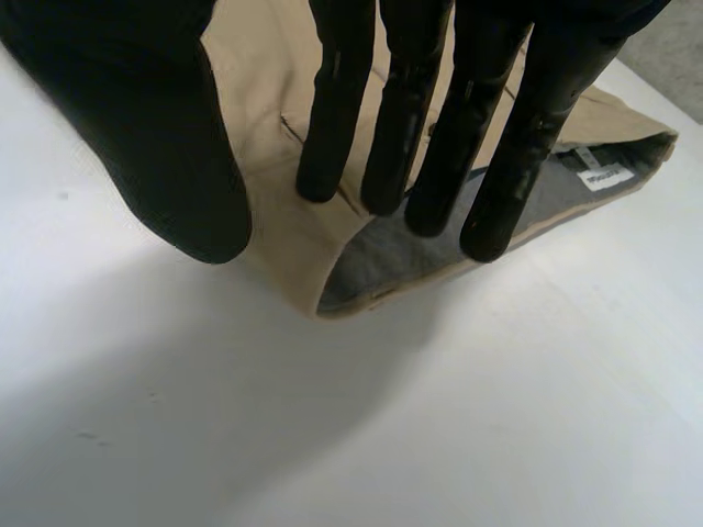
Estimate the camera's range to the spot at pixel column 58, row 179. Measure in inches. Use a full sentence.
The image puts the spot at pixel column 58, row 179 at a depth of 6.2 inches.

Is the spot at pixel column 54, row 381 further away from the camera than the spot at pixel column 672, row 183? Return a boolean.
False

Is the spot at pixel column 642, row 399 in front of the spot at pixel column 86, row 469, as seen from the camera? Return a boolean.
False

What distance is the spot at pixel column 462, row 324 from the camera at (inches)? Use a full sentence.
The z-distance from the camera to the spot at pixel column 462, row 324 is 7.1 inches.

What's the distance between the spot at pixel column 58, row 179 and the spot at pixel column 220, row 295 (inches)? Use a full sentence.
As the crow flies, the spot at pixel column 58, row 179 to the spot at pixel column 220, row 295 is 3.0 inches.

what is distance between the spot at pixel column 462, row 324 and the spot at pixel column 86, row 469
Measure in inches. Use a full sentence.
The real-world distance between the spot at pixel column 462, row 324 and the spot at pixel column 86, row 469 is approximately 5.4 inches.

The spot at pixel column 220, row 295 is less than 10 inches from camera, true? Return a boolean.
True

